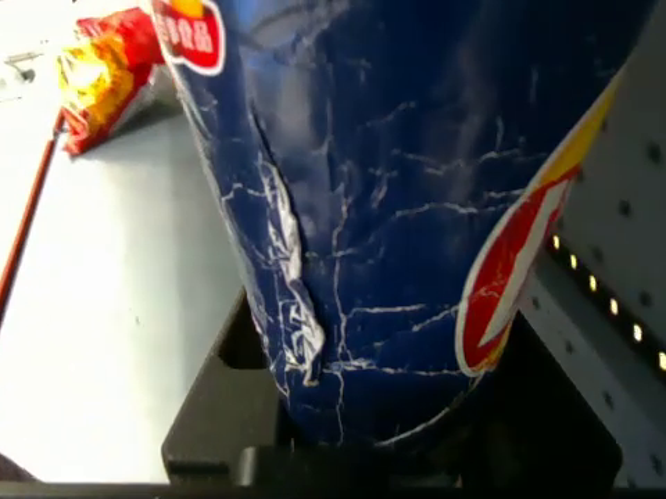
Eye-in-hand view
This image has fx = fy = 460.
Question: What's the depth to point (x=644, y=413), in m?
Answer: It's about 0.180 meters away.

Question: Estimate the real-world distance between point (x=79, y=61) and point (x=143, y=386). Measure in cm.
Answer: They're about 32.0 centimeters apart.

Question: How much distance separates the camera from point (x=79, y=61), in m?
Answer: It's about 0.394 meters away.

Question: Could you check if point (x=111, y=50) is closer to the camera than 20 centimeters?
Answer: no

